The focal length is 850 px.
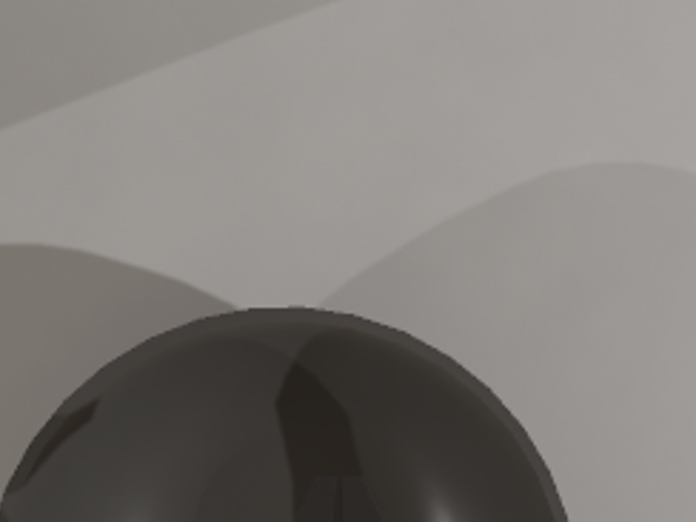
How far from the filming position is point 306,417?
239 mm

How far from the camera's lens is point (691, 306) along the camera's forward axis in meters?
0.247

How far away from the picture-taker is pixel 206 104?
0.238 m

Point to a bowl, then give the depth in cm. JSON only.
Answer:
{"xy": [226, 480], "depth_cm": 23.9}

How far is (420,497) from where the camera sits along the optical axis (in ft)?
0.786

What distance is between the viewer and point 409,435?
0.234 metres
